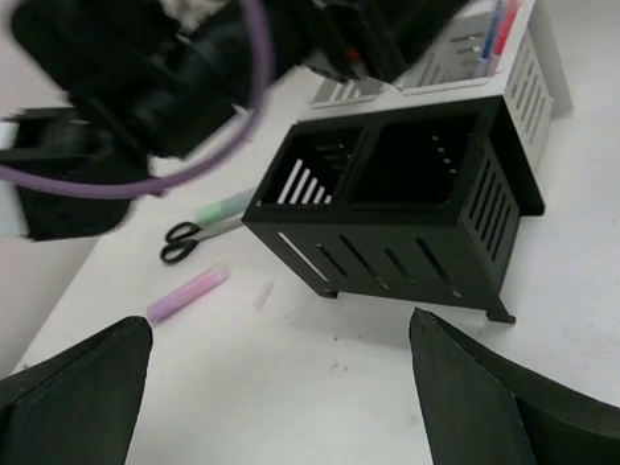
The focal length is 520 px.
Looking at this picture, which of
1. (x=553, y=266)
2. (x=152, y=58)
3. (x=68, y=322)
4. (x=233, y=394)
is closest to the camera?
(x=152, y=58)

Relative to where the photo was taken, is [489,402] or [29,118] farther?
[29,118]

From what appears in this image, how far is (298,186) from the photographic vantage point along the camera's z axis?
1.512ft

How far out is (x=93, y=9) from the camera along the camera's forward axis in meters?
0.249

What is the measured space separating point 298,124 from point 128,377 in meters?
0.363

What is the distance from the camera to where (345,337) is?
1.526 ft

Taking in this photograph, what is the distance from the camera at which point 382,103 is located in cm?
41.5

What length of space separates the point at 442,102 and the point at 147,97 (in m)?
0.205

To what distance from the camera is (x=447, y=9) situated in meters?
0.313

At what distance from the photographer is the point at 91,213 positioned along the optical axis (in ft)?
1.011

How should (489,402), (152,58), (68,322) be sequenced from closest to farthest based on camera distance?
(489,402) → (152,58) → (68,322)

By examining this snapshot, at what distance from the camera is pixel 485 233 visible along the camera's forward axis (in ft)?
1.181

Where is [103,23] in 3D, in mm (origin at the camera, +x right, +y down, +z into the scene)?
(-100, -102, 254)

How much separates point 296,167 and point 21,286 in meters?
0.571

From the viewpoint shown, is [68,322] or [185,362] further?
[68,322]

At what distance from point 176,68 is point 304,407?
297 mm

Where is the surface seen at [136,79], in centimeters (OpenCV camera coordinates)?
(-9.2, -8.1, 27.9)

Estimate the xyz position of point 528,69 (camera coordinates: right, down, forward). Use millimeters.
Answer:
(162, -121, 396)

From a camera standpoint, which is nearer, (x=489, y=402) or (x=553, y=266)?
(x=489, y=402)

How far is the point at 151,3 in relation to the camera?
265mm

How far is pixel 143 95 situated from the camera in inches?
11.24

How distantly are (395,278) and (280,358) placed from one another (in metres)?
0.156

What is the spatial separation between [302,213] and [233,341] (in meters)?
0.211
